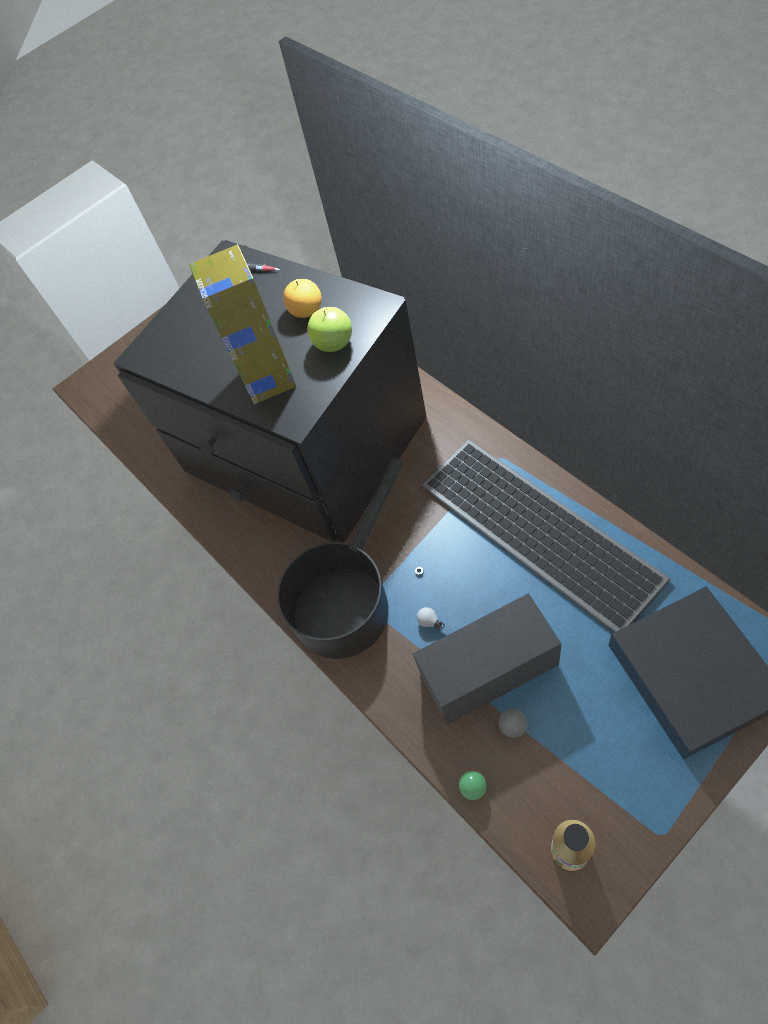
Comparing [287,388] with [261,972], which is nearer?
[287,388]

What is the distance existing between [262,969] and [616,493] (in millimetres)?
1435

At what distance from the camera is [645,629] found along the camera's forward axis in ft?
3.810

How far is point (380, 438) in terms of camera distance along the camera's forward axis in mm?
1339

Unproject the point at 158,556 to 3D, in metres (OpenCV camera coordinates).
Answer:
(-0.737, 0.145, 2.517)

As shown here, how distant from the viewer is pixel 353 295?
48.84 inches

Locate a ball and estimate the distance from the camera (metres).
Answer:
[472,785], 1.101 metres

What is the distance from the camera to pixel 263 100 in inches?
146.06

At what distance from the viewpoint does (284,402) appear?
115.2 centimetres

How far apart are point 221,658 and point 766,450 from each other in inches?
63.08

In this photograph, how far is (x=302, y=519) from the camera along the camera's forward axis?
135.3cm

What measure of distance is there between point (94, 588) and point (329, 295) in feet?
5.324

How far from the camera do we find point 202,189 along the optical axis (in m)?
3.441

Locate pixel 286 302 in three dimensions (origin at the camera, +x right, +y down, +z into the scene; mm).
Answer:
(-152, -326, 1200)

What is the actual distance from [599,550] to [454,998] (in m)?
1.200

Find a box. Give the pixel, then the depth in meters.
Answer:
[694,671], 1.119 meters

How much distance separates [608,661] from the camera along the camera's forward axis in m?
1.198

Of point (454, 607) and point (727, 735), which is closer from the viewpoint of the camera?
point (727, 735)

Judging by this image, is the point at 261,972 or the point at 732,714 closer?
the point at 732,714
